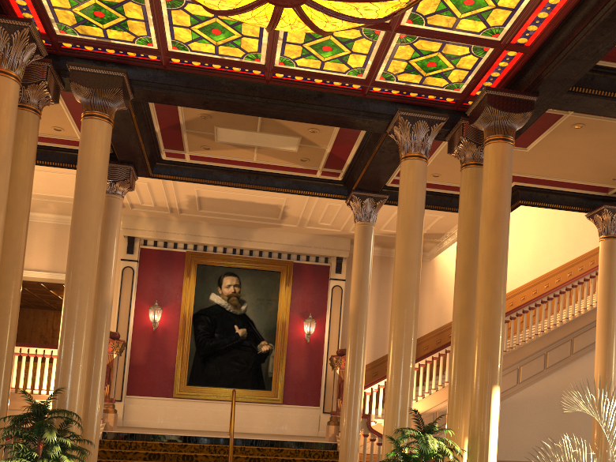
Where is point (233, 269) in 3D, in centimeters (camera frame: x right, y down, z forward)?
(-176, 94, 1663)

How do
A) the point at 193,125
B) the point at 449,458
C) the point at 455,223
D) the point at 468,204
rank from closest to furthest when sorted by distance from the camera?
the point at 449,458 → the point at 468,204 → the point at 193,125 → the point at 455,223

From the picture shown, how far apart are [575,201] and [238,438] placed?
7.32 metres

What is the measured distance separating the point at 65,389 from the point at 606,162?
853cm

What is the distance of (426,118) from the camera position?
9.08 meters

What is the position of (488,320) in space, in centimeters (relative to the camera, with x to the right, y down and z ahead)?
(210, 101, 779)

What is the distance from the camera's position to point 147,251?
1651 centimetres

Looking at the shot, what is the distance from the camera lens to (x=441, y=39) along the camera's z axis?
7935 millimetres

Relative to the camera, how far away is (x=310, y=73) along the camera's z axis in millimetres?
8975

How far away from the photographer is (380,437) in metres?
11.3

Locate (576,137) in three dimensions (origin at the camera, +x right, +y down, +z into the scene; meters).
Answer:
(3.86, -1.34, 10.13)

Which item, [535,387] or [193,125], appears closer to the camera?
[193,125]

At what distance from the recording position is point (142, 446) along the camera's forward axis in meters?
11.5

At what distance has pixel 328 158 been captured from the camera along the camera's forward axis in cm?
1169

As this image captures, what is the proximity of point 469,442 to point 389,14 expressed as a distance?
4.64 m

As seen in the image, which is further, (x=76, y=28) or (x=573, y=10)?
(x=76, y=28)

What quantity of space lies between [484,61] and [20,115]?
5.40 m

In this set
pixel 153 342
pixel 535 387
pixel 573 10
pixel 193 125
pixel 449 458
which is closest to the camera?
pixel 573 10

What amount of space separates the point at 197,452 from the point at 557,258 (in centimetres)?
1111

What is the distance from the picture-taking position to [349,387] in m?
11.4

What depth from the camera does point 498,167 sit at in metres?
8.27

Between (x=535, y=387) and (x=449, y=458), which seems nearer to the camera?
(x=449, y=458)

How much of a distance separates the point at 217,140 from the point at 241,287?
5.88 m
